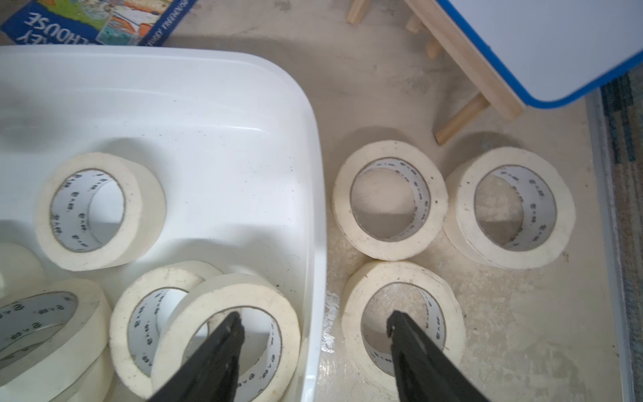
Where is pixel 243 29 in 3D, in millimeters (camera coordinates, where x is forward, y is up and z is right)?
(297, 209, -98)

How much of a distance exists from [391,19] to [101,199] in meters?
0.420

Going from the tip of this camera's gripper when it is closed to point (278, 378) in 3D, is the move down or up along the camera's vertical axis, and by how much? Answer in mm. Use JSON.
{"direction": "down", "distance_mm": 101}

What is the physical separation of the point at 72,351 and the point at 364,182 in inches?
12.06

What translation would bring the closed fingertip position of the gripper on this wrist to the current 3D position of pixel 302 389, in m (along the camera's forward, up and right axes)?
(0.067, -0.077, -0.012)

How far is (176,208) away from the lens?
0.883ft

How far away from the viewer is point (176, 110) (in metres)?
0.267

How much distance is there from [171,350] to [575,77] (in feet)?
1.151

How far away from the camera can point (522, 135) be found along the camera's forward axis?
0.886 ft

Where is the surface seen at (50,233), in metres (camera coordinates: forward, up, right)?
(0.229, -0.033, -0.273)

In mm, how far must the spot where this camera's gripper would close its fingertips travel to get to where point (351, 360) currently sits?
154

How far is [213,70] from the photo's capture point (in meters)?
0.203

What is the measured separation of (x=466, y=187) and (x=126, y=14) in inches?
17.18

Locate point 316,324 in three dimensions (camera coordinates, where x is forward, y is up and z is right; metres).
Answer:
(0.165, -0.085, -0.001)

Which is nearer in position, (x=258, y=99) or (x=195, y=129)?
(x=258, y=99)

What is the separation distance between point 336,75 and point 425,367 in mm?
291

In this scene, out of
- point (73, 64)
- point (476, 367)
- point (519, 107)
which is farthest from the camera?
point (476, 367)

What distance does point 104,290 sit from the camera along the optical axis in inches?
10.22

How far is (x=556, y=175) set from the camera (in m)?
0.228

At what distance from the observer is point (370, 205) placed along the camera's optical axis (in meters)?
0.266

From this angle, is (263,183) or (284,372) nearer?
(284,372)

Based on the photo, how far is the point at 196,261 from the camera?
256 mm

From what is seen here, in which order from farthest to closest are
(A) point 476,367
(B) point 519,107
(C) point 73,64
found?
(A) point 476,367 > (C) point 73,64 > (B) point 519,107

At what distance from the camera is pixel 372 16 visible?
0.294 m

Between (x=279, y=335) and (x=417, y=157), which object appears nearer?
(x=279, y=335)

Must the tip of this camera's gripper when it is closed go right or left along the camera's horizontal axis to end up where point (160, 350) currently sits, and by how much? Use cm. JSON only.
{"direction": "left", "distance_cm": 11.9}

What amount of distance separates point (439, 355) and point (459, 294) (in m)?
0.224
